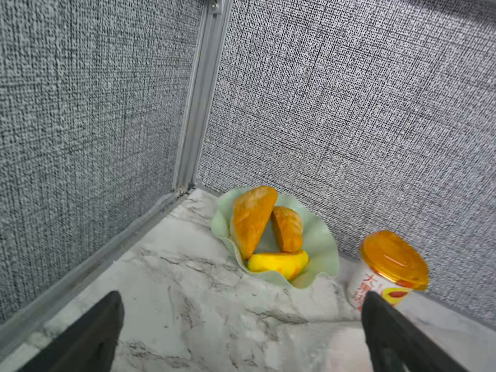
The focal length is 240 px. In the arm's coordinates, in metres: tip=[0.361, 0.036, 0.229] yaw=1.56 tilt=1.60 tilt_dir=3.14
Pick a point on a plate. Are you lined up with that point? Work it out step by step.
Plate: pixel (319, 246)
Spot straight below the gripper: below the picture
Error right in the picture ≈ 0.214 m
Error up in the picture ≈ 0.274 m
Picture right, in the arm's axes = (cos(yaw), sin(yaw)) = (cos(1.56), sin(1.56)) = (0.011, 1.000)
Picture up, in the arm's axes = (-sin(yaw), cos(yaw)) = (-1.000, 0.011)
Move = error right * picture right + error up * picture up = 0.214 * (0.011, 1.000) + 0.274 * (-1.000, 0.011) = (-0.272, 0.217) m
Target = tip + move = (0.361, 0.036) + (-0.272, 0.217) = (0.089, 0.253) m
Length of the move = sqrt((-0.272)^2 + 0.217^2) = 0.348 m
Lined up (within 0.02 m)? 0.348 >= 0.02, so no
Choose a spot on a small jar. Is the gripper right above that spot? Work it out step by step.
Small jar: pixel (391, 271)
Spot straight below the gripper: below the picture
Error right in the picture ≈ 0.282 m
Error up in the picture ≈ 0.196 m
Picture right, in the arm's axes = (cos(yaw), sin(yaw)) = (cos(1.56), sin(1.56)) = (0.011, 1.000)
Picture up, in the arm's axes = (-sin(yaw), cos(yaw)) = (-1.000, 0.011)
Move = error right * picture right + error up * picture up = 0.282 * (0.011, 1.000) + 0.196 * (-1.000, 0.011) = (-0.193, 0.284) m
Target = tip + move = (0.361, 0.036) + (-0.193, 0.284) = (0.168, 0.320) m
Length of the move = sqrt((-0.193)^2 + 0.284^2) = 0.343 m
Lined up (within 0.02 m)? 0.343 >= 0.02, so no
